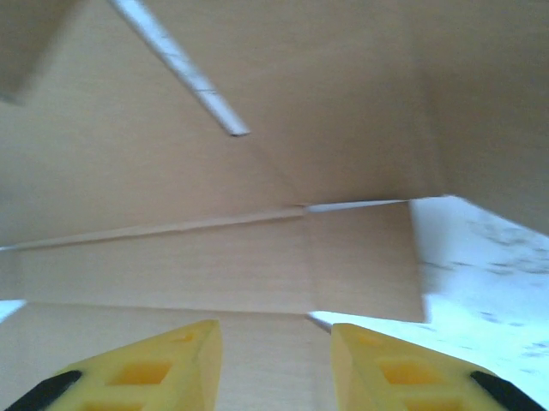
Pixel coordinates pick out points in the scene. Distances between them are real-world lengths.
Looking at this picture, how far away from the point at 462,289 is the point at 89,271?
0.236 meters

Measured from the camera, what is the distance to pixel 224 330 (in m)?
0.180

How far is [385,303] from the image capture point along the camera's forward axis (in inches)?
5.47

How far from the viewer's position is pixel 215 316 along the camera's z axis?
0.183 metres

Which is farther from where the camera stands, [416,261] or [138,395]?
[416,261]

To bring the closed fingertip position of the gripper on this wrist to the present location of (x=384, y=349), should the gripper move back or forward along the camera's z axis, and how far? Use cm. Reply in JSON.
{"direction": "back", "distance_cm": 2.1}

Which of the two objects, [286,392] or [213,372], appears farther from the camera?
[286,392]

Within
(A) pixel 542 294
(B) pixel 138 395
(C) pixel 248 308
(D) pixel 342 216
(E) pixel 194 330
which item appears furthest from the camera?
(C) pixel 248 308

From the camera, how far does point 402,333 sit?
0.443 feet

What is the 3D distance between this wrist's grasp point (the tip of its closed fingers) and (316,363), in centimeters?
7.2

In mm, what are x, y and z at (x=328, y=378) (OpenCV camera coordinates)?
(24, 76, 150)

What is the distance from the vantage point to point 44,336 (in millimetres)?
271

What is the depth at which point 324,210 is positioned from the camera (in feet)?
0.505

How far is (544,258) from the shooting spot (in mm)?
113

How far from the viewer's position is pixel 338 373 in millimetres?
84

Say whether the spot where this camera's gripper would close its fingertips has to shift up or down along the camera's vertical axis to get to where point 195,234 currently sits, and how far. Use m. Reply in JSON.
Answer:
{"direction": "up", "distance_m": 0.021}

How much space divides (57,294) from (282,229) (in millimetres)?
208

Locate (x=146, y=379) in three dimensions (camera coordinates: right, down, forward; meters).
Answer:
(-0.027, 0.037, 0.071)

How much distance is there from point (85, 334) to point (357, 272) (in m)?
0.209

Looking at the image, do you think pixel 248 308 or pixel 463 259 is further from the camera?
pixel 248 308

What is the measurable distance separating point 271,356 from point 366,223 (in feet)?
0.264

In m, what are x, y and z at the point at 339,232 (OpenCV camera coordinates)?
(0.029, 0.011, 0.150)

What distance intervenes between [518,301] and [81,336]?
0.267 m

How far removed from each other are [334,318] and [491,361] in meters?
0.059

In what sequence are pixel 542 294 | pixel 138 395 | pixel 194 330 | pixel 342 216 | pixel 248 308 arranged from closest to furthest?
pixel 138 395
pixel 194 330
pixel 542 294
pixel 342 216
pixel 248 308

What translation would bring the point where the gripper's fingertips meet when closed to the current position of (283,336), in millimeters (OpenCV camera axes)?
(4, 26, 69)

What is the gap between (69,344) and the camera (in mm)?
253
